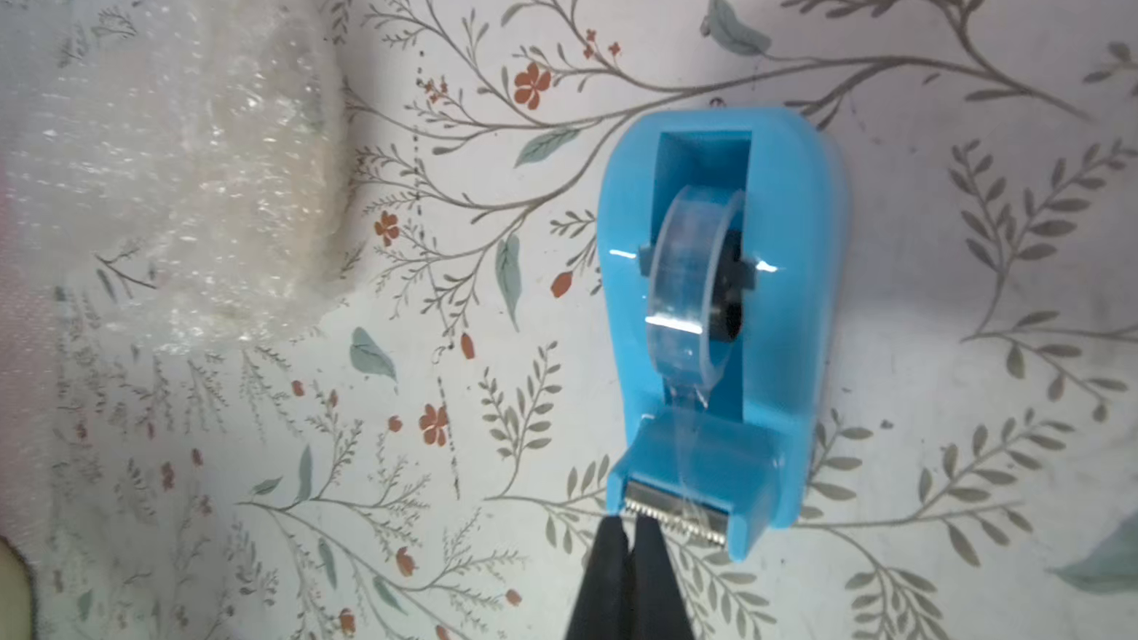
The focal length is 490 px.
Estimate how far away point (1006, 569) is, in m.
0.120
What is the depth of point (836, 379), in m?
0.136
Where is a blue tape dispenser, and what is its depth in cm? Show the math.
Position in the image: (744, 237)
Edges: (682, 529), (736, 110)
Size in pixels = √((736 − 682)² + (529 − 110)²) = 422 px
Actual size ≈ 8.9 cm
Distance = focal length × actual size / size in pixels = 490 × 8.9 / 422 = 10.3 cm
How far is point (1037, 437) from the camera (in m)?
0.117
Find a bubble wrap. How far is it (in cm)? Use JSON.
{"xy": [176, 143], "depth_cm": 19.5}
